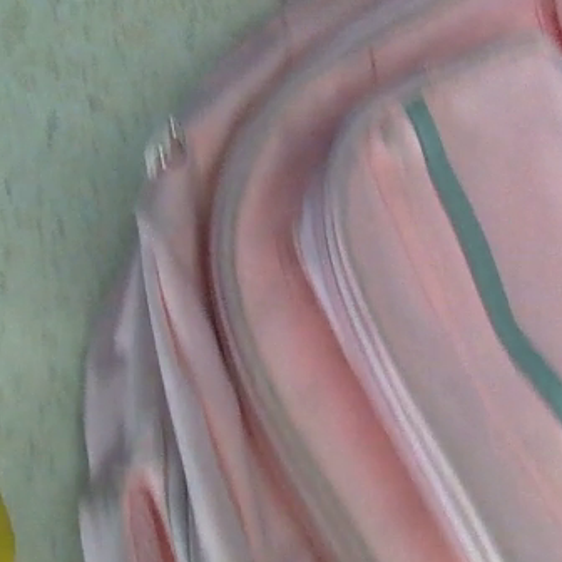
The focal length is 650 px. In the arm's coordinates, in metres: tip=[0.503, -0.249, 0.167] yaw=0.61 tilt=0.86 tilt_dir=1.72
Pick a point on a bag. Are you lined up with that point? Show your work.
Bag: pixel (490, 281)
Spot straight below the gripper: (189, 506)
Offset right in the picture ≈ 0.091 m
Offset up in the picture ≈ 0.068 m
Picture right, in the arm's axes = (cos(yaw), sin(yaw)) = (cos(0.61), sin(0.61)) = (0.820, 0.573)
Picture up, in the arm's axes = (-sin(yaw), cos(yaw)) = (-0.573, 0.820)
Move = offset right × picture right + offset up × picture up = 0.091 × (0.820, 0.573) + 0.068 × (-0.573, 0.820) = (0.036, 0.108) m
New position = tip + move = (0.503, -0.249) + (0.036, 0.108) = (0.539, -0.141) m
Distance to move = √(0.036² + 0.108²) = 0.114 m
Lined up (within 0.02 m)? 0.114 ≥ 0.02, so no
